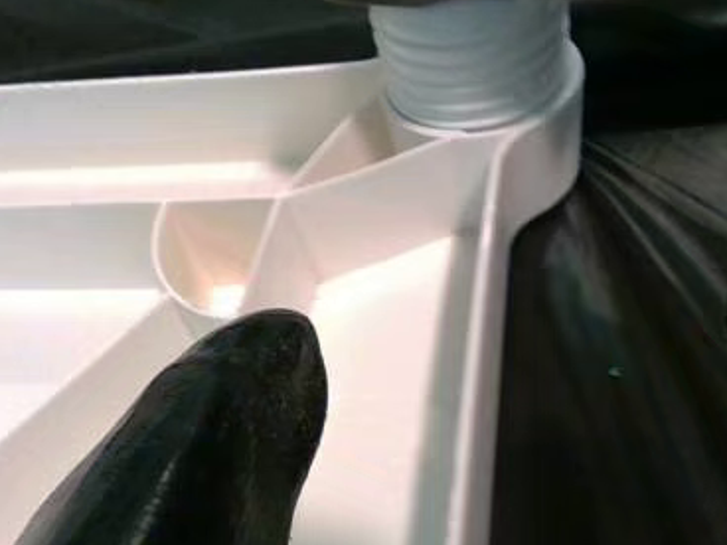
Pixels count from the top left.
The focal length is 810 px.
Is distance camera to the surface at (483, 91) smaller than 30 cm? yes
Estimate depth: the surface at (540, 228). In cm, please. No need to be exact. 20 cm
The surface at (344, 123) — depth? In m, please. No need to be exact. 0.20 m
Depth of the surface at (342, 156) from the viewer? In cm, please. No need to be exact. 20 cm
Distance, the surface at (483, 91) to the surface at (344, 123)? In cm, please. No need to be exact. 4 cm
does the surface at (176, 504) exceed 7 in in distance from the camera no
